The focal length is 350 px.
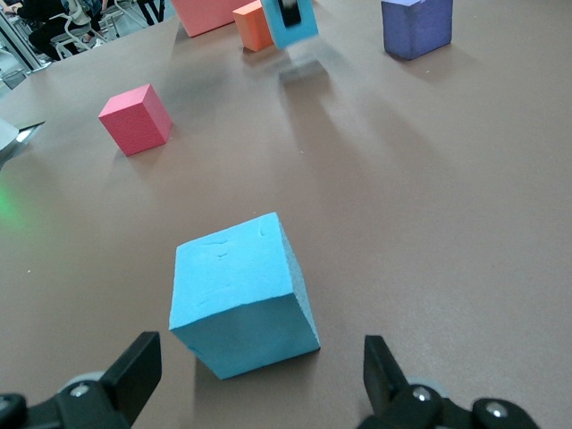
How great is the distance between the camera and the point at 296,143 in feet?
1.18

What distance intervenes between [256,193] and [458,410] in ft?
0.80

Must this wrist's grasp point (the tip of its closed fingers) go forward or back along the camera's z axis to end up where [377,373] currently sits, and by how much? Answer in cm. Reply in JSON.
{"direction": "back", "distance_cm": 3.9}

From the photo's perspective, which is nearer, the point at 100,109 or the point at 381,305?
the point at 381,305

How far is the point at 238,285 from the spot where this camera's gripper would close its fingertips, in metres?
0.03

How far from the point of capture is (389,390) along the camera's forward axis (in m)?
0.11

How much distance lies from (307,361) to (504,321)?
10.8cm

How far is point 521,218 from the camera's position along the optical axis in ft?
0.73

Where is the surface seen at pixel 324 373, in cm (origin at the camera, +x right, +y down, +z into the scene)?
(2.0, 8.6, 18.8)

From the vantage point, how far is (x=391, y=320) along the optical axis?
0.20 meters

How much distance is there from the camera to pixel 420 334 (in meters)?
0.19

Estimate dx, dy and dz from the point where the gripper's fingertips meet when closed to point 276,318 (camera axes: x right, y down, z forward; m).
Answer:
(0.005, -0.009, 0.008)

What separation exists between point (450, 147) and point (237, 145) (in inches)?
8.65

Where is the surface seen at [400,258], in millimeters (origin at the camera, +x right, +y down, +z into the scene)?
(74, 28, 226)

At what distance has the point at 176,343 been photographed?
0.23 meters

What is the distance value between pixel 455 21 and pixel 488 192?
1.113 ft

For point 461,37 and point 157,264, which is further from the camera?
point 461,37

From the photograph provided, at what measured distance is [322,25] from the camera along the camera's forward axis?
0.61 metres

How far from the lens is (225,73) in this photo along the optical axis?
56.8cm

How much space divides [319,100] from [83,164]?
1.084ft

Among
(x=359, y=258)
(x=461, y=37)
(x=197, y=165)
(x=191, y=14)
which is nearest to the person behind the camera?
(x=359, y=258)

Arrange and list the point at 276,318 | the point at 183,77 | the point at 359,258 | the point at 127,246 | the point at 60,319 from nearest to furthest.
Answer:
1. the point at 276,318
2. the point at 359,258
3. the point at 60,319
4. the point at 127,246
5. the point at 183,77

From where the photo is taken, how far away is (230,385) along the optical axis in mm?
198

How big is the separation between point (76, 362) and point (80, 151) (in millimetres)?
368

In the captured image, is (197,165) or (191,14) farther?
(191,14)

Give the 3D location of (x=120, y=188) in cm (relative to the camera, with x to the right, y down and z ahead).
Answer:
(-19.3, -3.2, 39.6)

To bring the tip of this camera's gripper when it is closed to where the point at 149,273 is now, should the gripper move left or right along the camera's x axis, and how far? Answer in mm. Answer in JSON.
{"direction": "left", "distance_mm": 103}
